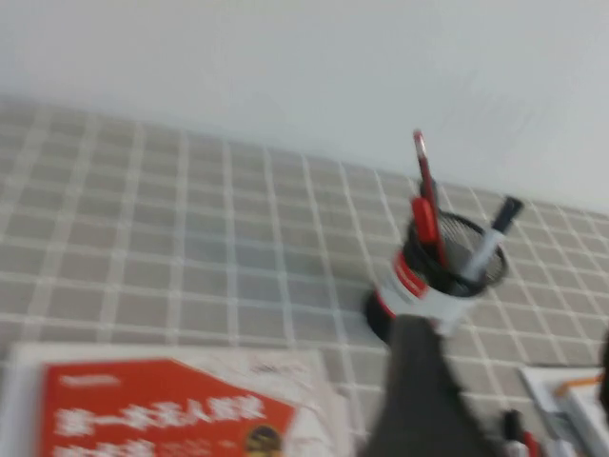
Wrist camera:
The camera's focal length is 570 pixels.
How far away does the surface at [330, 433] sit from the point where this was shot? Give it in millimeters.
388 mm
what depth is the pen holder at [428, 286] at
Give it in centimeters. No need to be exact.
46 cm
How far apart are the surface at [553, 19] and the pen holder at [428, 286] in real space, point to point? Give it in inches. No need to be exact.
15 in
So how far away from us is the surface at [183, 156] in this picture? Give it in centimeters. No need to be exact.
64 cm
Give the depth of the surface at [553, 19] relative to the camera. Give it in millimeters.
640 mm
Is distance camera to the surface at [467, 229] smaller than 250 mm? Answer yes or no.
no
